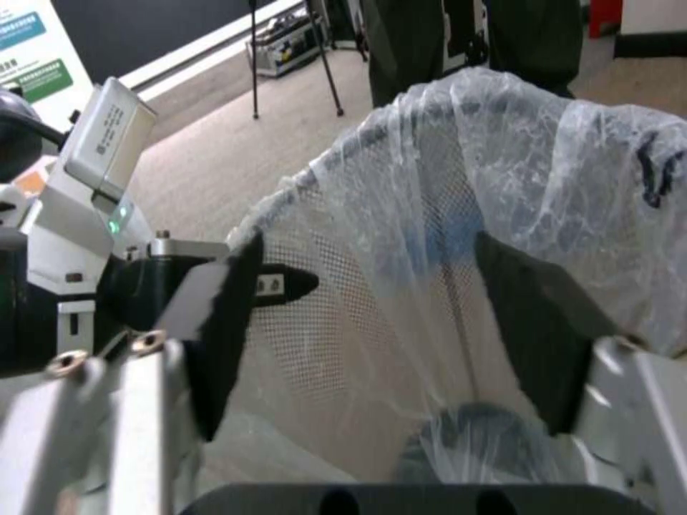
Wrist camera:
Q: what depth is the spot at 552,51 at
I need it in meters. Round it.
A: It's roughly 0.57 meters from the lens.
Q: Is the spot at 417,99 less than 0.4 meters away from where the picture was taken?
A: yes
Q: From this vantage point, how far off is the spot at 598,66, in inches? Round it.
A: Approximately 36 inches.
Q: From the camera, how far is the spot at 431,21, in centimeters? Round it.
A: Around 60 centimeters.
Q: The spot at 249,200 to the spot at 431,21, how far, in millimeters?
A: Roughly 748 millimeters.
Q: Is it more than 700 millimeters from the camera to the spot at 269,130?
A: yes
